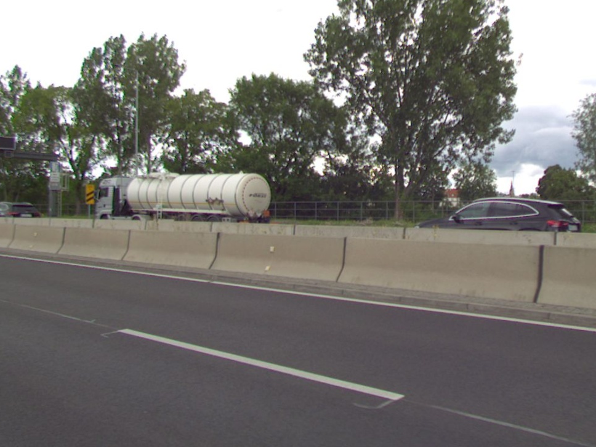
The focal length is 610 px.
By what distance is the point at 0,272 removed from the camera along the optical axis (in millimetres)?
13890

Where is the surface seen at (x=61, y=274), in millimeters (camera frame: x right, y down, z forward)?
(-4797, 991, 13308)

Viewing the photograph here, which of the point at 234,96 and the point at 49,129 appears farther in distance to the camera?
the point at 49,129

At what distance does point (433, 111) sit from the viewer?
1390 inches

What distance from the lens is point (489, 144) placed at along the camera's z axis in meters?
37.8

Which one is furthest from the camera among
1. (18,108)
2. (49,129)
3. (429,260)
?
(18,108)

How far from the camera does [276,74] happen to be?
46202mm

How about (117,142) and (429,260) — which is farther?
(117,142)

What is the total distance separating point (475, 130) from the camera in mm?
34634

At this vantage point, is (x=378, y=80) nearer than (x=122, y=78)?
Yes

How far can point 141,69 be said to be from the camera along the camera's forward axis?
54788 millimetres

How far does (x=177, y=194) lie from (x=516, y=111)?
21.9 meters

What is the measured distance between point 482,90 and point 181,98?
2788 centimetres

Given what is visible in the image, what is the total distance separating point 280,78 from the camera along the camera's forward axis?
4853 centimetres

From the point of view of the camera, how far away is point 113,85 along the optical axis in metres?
60.8

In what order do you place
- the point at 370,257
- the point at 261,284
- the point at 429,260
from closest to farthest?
1. the point at 429,260
2. the point at 370,257
3. the point at 261,284

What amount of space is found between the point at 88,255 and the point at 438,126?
24702 millimetres

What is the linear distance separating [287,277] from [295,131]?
39.3m

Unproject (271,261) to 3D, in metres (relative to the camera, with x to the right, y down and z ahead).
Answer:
(-0.46, 0.67, 11.54)

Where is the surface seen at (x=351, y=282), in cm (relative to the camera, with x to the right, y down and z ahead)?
(88, 91, 988)

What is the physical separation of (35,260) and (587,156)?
2913cm

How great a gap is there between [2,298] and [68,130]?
60.7 m

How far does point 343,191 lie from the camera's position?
4613cm
